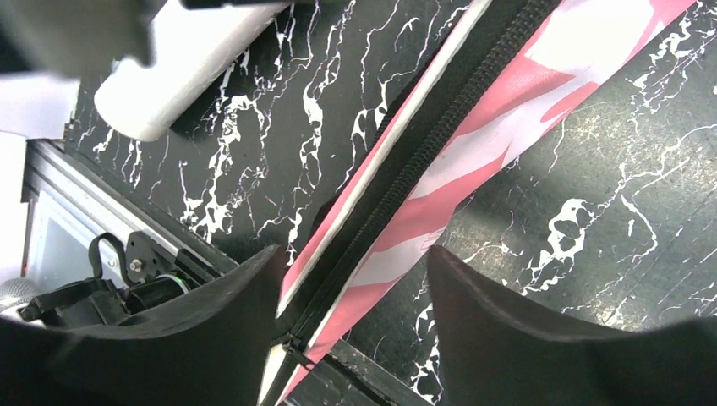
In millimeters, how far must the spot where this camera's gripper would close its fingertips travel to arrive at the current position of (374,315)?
184

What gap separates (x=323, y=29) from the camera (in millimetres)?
301

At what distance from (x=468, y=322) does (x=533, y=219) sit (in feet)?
0.606

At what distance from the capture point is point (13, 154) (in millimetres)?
481

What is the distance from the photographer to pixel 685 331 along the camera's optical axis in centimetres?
3.7

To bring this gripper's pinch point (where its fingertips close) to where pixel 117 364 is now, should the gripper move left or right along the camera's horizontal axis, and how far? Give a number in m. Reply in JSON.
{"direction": "left", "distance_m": 0.031}

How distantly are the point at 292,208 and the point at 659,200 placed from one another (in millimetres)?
273

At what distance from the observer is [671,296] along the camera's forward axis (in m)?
0.228

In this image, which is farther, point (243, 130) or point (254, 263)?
point (243, 130)

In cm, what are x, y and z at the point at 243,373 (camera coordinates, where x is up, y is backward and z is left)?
(-4.6, -9.9, 3.2)

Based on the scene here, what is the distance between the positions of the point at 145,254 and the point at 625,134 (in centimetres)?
47.5

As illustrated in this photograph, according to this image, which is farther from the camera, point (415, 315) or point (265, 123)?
point (265, 123)

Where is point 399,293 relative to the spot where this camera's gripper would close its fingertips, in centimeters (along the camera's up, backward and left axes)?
(-5.2, -15.5, -3.5)

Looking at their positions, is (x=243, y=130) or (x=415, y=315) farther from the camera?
(x=243, y=130)

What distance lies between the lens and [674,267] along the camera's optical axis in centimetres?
22.5

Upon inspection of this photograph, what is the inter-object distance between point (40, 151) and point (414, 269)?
1.785ft

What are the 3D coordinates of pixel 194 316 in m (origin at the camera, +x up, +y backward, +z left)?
(-0.023, -0.077, 0.035)

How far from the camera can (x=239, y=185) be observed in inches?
14.17

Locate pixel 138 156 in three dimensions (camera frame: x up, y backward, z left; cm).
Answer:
(5.8, -41.6, 25.3)

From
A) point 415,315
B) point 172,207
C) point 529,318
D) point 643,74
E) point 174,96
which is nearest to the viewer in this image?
point 529,318

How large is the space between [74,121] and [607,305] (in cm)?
59.9

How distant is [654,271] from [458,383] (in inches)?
7.94

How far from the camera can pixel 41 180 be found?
1.665ft

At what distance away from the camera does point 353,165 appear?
1.004ft

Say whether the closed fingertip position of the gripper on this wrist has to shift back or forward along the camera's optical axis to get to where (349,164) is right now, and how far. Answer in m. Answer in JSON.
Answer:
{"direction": "forward", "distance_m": 0.158}

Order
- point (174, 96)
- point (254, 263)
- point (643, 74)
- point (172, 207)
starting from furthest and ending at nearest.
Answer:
point (172, 207) > point (174, 96) > point (643, 74) > point (254, 263)

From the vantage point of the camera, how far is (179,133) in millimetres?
384
